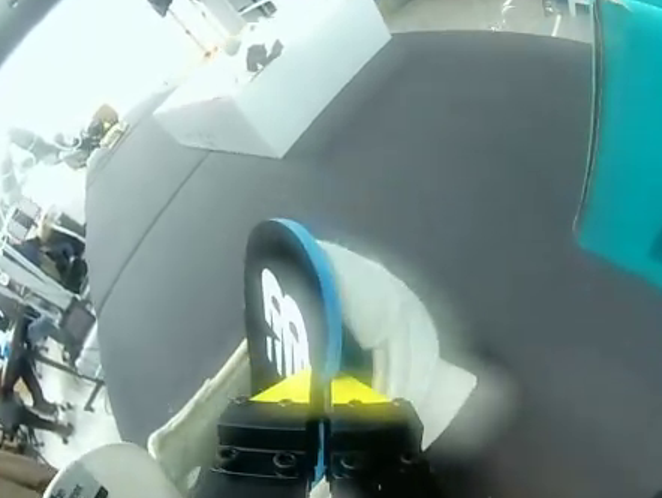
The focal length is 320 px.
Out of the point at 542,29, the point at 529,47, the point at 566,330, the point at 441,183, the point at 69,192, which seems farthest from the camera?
the point at 69,192

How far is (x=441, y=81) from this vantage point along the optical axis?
0.303m

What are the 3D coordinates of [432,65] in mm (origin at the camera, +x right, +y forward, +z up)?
(124, 328, 225)

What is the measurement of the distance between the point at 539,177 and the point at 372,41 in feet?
1.119

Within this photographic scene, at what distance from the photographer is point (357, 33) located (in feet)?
1.230

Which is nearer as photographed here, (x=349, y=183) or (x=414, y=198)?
(x=414, y=198)

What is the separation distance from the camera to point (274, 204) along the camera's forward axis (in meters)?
0.323

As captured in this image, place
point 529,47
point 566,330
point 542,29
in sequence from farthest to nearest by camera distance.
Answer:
1. point 542,29
2. point 529,47
3. point 566,330

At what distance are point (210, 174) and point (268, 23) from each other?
29.7 cm

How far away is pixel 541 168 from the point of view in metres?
0.197

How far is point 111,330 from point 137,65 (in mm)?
4498

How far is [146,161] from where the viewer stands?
0.730 metres

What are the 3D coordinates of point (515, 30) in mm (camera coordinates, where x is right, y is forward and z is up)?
(1282, 1515, 1508)

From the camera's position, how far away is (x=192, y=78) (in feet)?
1.832

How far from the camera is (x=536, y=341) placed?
0.485ft

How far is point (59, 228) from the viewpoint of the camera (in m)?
2.929

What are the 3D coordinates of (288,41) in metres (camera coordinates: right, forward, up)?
(-0.069, 0.438, 0.342)

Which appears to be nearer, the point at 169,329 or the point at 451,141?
the point at 451,141

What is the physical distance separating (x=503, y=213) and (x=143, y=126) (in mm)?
1373

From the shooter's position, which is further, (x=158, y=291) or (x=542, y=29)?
(x=542, y=29)

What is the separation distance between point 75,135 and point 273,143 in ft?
13.555

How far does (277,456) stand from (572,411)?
0.158m

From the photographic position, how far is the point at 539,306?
0.512ft
